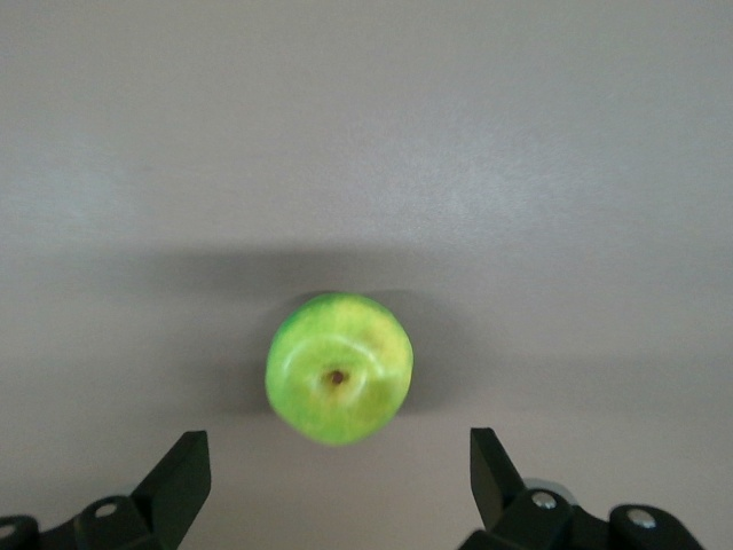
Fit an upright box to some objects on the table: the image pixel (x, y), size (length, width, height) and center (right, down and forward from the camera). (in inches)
green apple: [339, 367]; [2.9, 2.9, 2.3]; [-0.5, 1.8, 10.0] in

